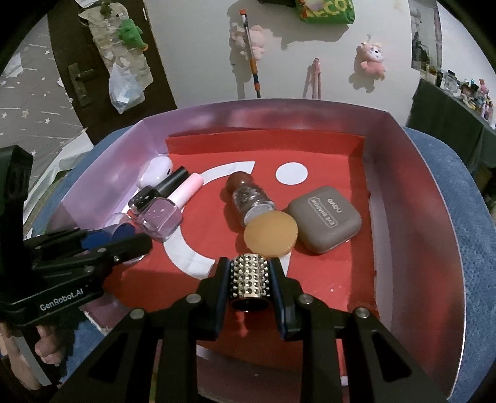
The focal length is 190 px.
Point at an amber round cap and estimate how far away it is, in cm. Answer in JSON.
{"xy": [271, 234], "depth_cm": 12.8}
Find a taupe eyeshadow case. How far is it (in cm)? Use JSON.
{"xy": [326, 219], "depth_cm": 12.6}
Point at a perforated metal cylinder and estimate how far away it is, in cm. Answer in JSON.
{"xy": [250, 283], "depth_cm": 9.9}
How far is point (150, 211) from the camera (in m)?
0.16
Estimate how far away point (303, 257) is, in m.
0.13
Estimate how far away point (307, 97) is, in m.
1.05
